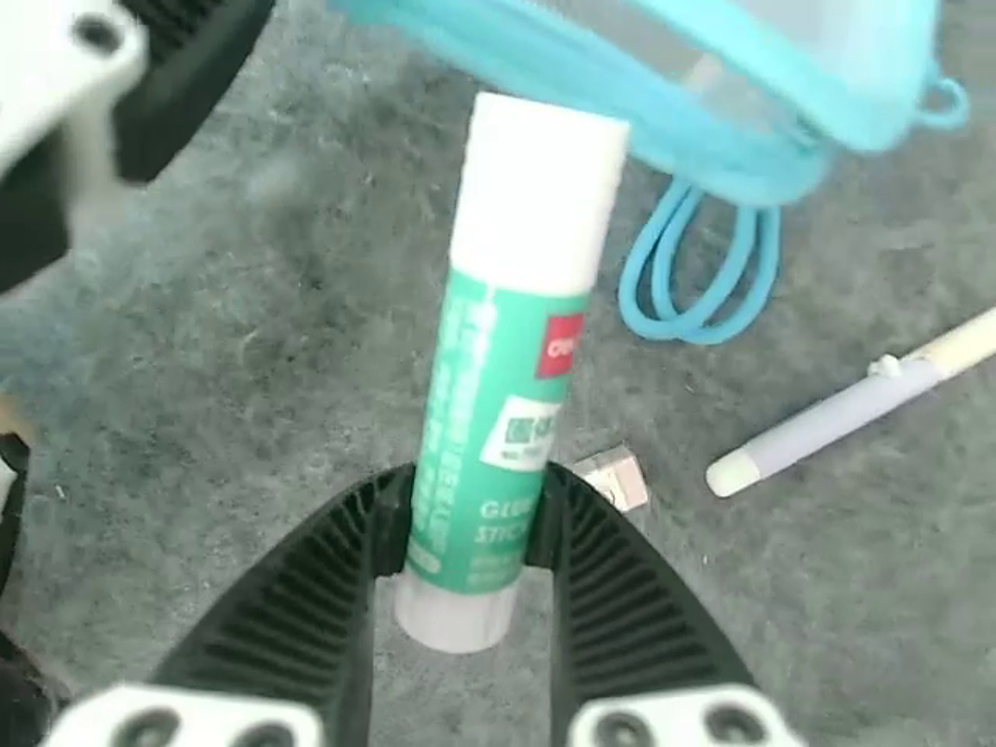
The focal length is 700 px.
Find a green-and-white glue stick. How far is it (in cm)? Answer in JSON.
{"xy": [512, 357], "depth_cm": 10.6}
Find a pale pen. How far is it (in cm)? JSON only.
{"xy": [850, 411], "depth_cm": 22.3}
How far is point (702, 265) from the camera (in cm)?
22.3
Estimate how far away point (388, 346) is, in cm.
22.0
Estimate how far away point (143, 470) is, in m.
0.223
